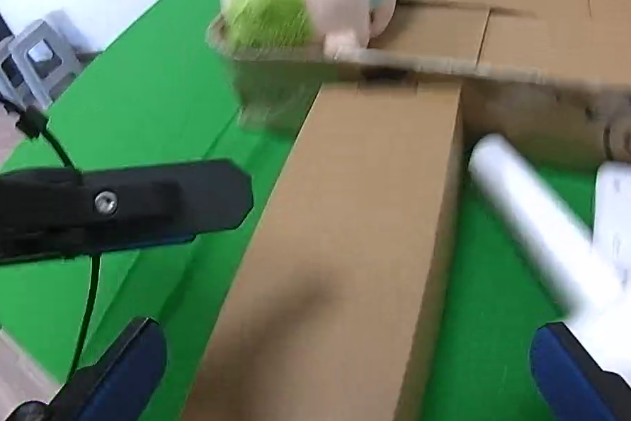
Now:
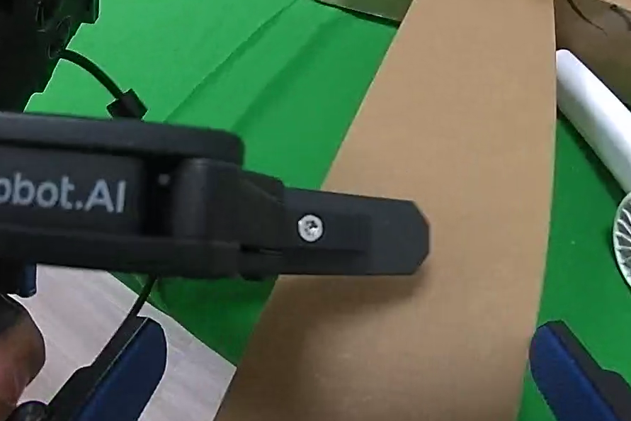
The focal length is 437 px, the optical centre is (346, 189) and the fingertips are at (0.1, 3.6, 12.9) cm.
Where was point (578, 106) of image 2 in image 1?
[506, 211]
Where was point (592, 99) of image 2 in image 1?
[516, 202]
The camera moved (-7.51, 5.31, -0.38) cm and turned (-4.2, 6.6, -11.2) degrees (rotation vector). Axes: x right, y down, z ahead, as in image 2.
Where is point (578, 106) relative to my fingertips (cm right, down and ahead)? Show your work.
Match in image 1: (506, 211)
Lens distortion: too large to triangulate
Depth by eye ~ 21.0 cm
Right of the camera ~ 12.6 cm
Down from the camera ~ -4.5 cm
From the fingertips = (right, down, depth) - fingertips = (12.6, -4.5, 21.0) - (0.1, 3.6, 12.9) = (12.5, -8.1, 8.1) cm
Between the fingers? no
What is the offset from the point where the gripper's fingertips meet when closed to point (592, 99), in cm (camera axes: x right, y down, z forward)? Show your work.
Match in image 1: (516, 202)
Lens distortion: too large to triangulate
Depth by eye ~ 20.2 cm
Right of the camera ~ 13.1 cm
Down from the camera ~ -4.8 cm
From the fingertips = (right, down, depth) - fingertips = (13.1, -4.8, 20.2) - (0.1, 3.6, 12.9) = (13.0, -8.4, 7.3) cm
Between the fingers? no
